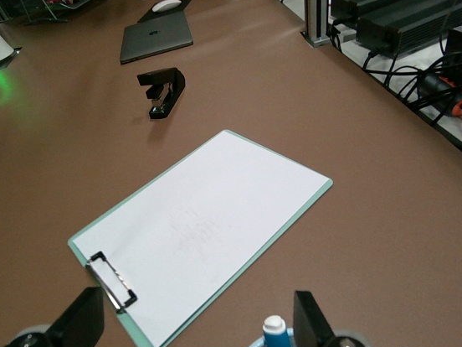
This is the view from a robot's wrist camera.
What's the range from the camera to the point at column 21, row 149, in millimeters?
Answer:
roughly 655 mm
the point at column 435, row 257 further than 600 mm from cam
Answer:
nope
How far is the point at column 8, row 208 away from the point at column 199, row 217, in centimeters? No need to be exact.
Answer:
roughly 34 cm
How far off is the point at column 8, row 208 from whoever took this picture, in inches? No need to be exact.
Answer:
roughly 21 in
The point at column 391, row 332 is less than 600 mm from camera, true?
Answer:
yep
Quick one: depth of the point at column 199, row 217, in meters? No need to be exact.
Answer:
roughly 0.43 m
